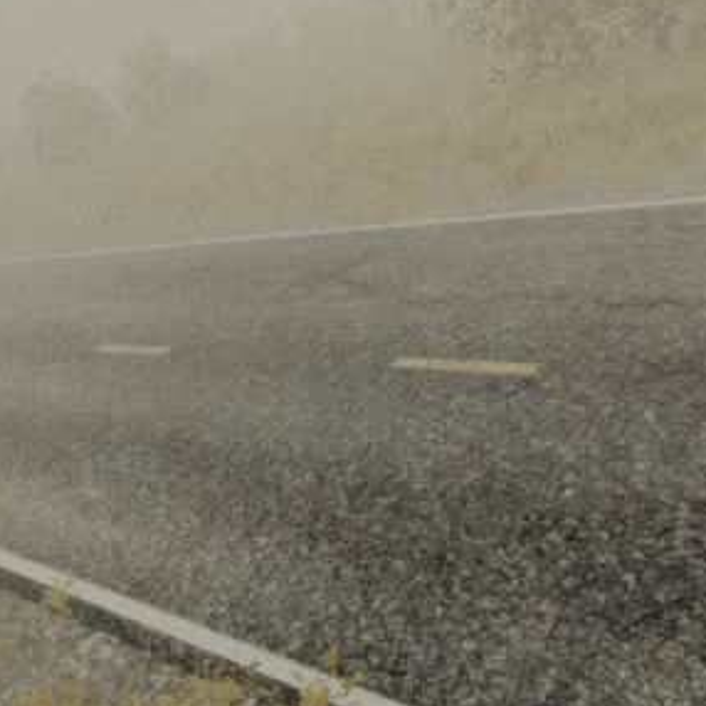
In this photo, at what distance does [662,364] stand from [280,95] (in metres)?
19.8

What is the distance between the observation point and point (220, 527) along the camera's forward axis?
749 cm

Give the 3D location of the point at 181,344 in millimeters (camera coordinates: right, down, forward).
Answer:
(-2395, -65, 11470)

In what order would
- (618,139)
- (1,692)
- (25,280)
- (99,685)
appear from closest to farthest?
(99,685) → (1,692) → (618,139) → (25,280)

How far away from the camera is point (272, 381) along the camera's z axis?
372 inches

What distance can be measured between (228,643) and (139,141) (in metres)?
24.0

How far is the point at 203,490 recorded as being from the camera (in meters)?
8.13

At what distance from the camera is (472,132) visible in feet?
46.7

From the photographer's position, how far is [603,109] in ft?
40.9

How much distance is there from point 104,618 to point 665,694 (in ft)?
16.4

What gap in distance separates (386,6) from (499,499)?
22770 mm

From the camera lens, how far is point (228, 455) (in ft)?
27.8

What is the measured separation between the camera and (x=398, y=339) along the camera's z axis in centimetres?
913

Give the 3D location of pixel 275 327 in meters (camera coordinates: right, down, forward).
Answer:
(-1.01, -0.30, 10.75)

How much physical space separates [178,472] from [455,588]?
13.0ft

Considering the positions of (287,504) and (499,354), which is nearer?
(287,504)

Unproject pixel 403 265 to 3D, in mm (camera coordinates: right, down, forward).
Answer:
(721, -1146, 10964)

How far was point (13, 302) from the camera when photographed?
1674cm

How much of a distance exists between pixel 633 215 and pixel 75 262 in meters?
12.4

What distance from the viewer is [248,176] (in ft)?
57.5

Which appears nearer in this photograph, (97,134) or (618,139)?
(618,139)

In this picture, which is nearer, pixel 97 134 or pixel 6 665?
pixel 6 665

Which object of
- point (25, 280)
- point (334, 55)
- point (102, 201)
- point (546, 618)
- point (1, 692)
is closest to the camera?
point (546, 618)
